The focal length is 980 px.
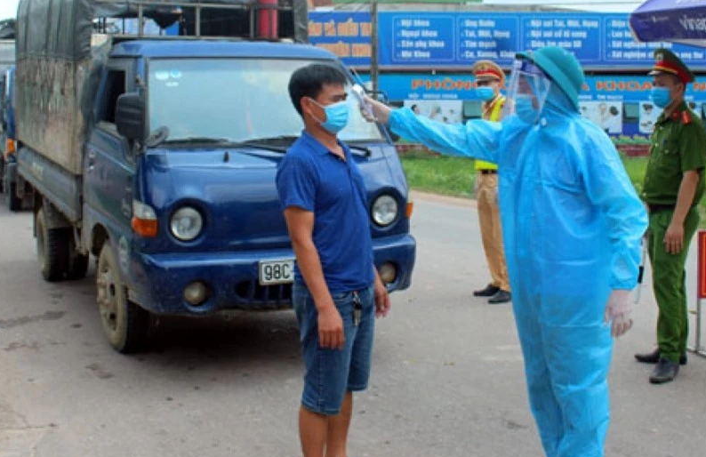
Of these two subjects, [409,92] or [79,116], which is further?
[409,92]

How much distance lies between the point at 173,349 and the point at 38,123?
3.96 metres

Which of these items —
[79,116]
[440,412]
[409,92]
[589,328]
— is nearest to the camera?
[589,328]

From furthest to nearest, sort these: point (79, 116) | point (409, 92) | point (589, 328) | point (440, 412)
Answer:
1. point (409, 92)
2. point (79, 116)
3. point (440, 412)
4. point (589, 328)

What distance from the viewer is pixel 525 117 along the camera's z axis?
405 centimetres

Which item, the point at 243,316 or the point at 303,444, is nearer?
the point at 303,444

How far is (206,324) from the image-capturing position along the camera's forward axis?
774cm

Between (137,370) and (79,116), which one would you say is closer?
(137,370)

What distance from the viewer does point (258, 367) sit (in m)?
6.51

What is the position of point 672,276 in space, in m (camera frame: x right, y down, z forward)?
(1.93, 0.29, 5.90)

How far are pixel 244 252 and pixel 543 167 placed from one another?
2.54 m

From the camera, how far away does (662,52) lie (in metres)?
5.81

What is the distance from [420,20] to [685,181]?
31769mm

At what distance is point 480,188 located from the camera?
8.55 meters

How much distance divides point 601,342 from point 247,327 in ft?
13.7

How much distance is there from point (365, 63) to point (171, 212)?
31644mm

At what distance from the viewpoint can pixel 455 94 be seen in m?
36.3

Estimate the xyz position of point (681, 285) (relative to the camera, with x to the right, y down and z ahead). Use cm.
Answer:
(201, 35, 597)

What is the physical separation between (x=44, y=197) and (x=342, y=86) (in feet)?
20.8

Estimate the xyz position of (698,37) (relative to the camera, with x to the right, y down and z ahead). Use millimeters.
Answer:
(2039, -1125, 5703)

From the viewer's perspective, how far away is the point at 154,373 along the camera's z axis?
21.0 feet

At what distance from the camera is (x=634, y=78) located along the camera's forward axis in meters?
37.5

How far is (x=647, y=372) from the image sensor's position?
246 inches
